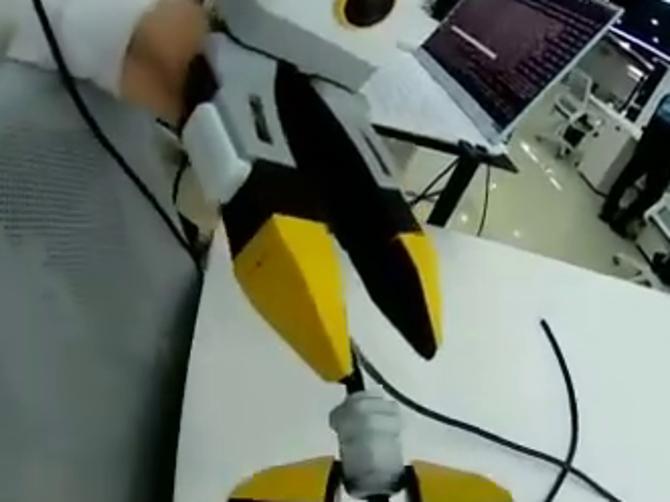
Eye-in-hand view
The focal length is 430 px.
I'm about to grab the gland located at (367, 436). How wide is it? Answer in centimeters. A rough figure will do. about 2cm
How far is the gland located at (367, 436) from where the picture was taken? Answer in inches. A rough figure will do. about 5in
